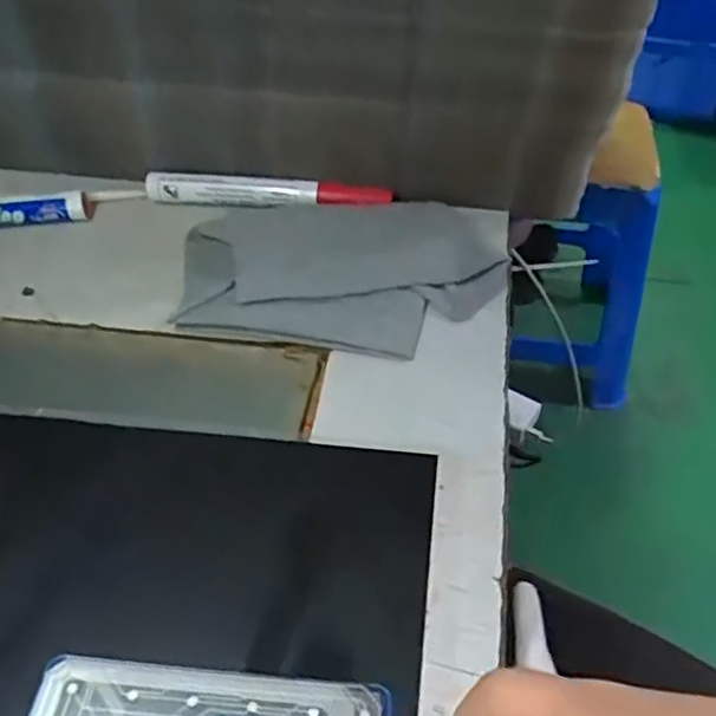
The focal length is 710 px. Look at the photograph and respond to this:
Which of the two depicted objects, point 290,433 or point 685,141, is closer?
point 290,433

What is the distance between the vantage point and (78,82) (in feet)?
1.25

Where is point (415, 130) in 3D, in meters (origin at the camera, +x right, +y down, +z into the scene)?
(0.029, -0.117, 0.364)

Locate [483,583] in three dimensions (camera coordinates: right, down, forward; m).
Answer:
(0.044, 0.079, 0.247)

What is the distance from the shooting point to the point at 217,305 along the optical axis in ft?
1.12

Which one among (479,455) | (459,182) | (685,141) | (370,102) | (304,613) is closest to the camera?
(304,613)

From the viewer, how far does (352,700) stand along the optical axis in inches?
8.71

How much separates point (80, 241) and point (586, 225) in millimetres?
954

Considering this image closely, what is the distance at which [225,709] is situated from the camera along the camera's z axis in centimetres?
21.9

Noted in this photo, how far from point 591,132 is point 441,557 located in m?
0.22

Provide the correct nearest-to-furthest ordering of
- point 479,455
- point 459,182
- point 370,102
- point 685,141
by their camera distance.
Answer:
point 479,455 < point 370,102 < point 459,182 < point 685,141

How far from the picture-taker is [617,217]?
1.15 metres

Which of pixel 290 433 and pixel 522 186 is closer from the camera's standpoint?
pixel 290 433

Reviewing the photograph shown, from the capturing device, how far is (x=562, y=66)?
321 mm

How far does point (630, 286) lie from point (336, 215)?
1.04 m

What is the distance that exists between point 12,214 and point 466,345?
262 millimetres

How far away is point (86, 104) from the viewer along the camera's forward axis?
392 mm

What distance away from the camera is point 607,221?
3.796 ft

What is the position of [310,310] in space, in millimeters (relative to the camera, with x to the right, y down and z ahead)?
(-23, -23, 335)

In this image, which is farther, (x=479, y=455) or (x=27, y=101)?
(x=27, y=101)

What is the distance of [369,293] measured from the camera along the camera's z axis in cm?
34.3

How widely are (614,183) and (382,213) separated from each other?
0.92m

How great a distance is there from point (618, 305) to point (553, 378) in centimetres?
18.7
